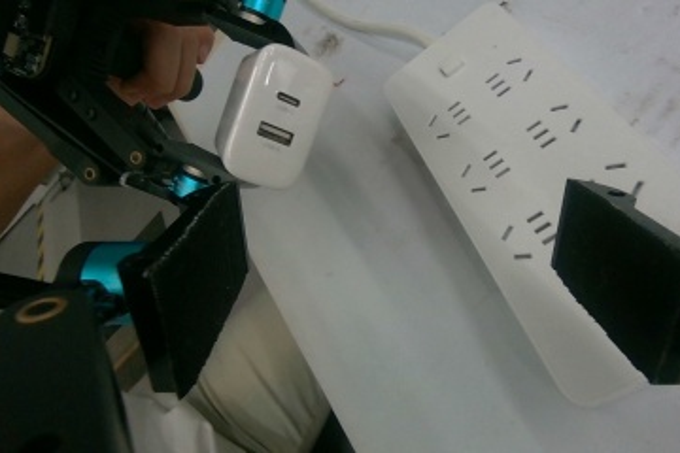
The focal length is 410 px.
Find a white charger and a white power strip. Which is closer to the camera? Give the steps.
White charger: at (280, 89), depth ≈ 14.1 cm
White power strip: at (514, 131), depth ≈ 21.0 cm
Comparison: 14.1 < 21.0
Closer: white charger
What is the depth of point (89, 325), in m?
0.062
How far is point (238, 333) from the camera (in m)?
0.458
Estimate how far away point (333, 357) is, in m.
0.252
